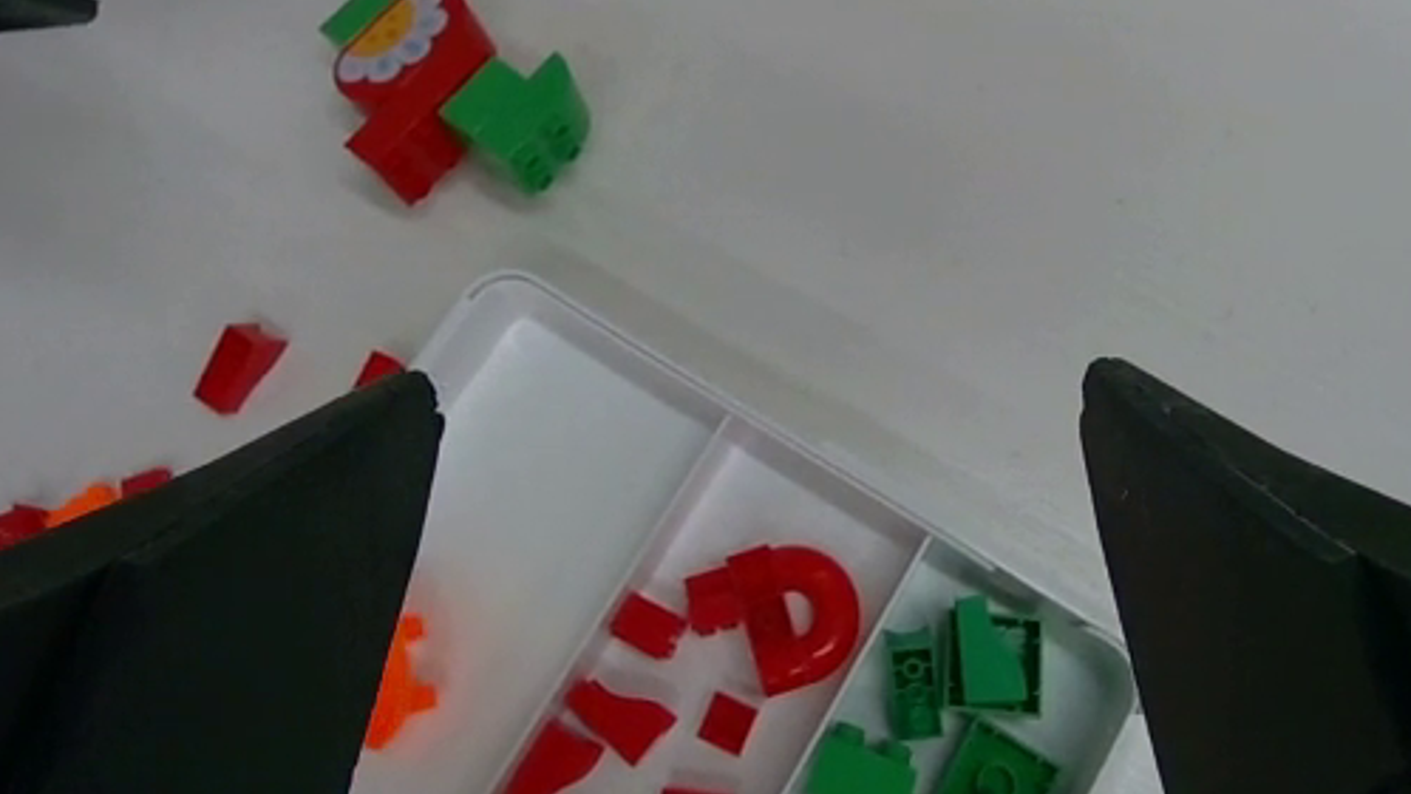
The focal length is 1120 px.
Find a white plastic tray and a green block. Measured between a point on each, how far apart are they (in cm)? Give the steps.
White plastic tray: at (599, 477), depth ~ 41.6 cm
Green block: at (517, 123), depth ~ 42.3 cm
Gap in the image plane ~ 13.6 cm
Depth gap = 42.3 - 41.6 = 0.7 cm
Total distance = sqrt(gap in the image plane**2 + depth gap**2) = sqrt(13.6**2 + 0.7**2) = 13.6 cm
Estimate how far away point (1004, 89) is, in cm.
47.7
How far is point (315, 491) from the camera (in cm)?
11.2
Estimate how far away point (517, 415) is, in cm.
42.6
